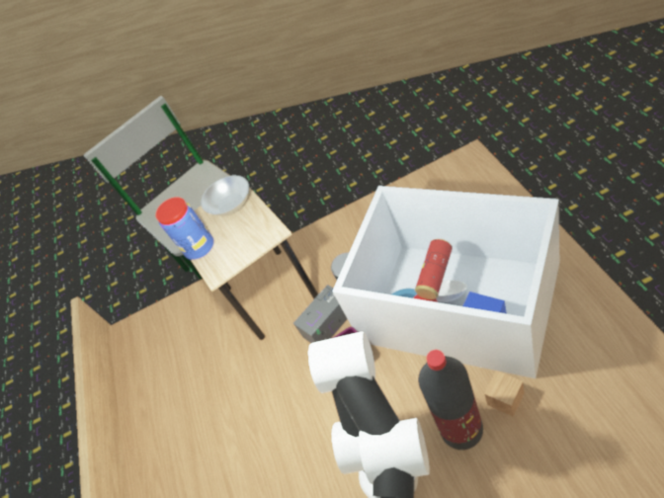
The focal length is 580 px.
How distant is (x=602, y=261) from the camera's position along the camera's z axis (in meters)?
2.367

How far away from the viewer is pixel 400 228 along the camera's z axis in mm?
1450

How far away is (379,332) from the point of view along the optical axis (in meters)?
1.296

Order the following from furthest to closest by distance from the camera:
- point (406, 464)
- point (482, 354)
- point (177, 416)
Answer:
point (177, 416) > point (482, 354) > point (406, 464)

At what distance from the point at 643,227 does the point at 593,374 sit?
4.902ft

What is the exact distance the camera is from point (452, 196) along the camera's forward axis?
50.35 inches

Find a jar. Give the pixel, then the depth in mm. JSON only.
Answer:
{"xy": [185, 227], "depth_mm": 1253}

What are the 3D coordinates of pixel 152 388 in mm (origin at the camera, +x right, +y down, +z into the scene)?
(-456, 356, 1486)

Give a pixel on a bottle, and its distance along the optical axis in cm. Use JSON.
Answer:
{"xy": [451, 400], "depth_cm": 98.2}

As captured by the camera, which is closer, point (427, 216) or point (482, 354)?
point (482, 354)

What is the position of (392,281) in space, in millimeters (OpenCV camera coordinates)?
(153, 80, 1458)

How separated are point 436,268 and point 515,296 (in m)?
0.212

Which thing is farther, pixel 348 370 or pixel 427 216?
pixel 427 216

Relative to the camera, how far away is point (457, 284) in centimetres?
138.0

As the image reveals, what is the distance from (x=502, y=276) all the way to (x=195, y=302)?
82.7 centimetres

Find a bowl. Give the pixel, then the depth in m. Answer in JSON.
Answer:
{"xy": [451, 289], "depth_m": 1.387}

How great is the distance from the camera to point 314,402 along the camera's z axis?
1321mm

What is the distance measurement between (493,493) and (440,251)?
0.498 m

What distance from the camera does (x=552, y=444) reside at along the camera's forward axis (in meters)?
1.111

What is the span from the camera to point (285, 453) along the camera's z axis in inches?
49.94
